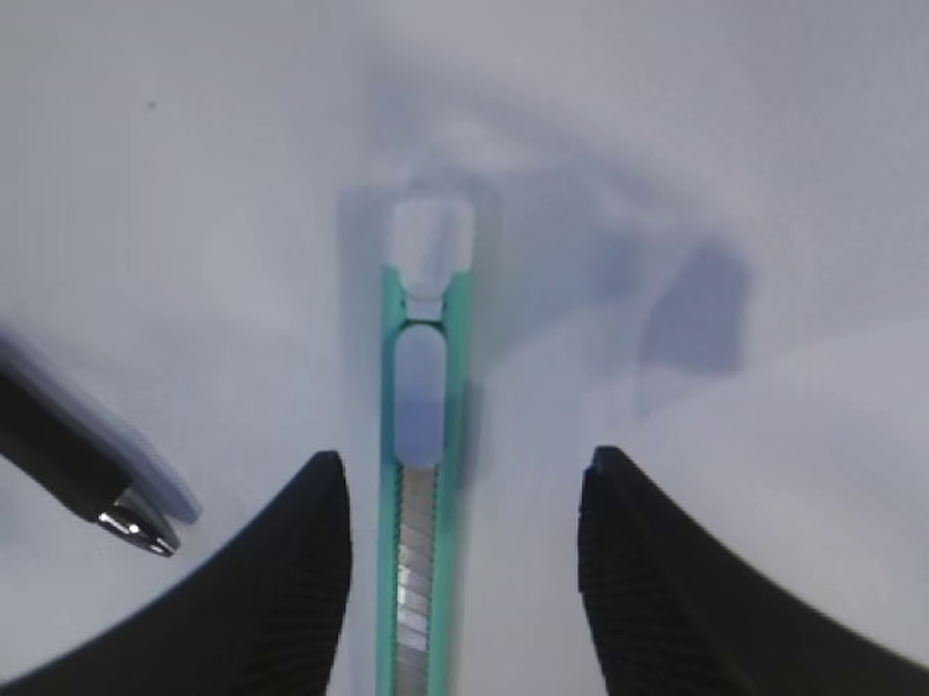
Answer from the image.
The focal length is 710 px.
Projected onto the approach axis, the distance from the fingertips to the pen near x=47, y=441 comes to 0.02 m.
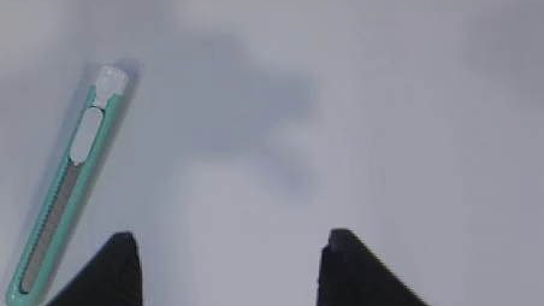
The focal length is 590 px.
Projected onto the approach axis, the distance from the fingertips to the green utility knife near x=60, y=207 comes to 0.15 m.
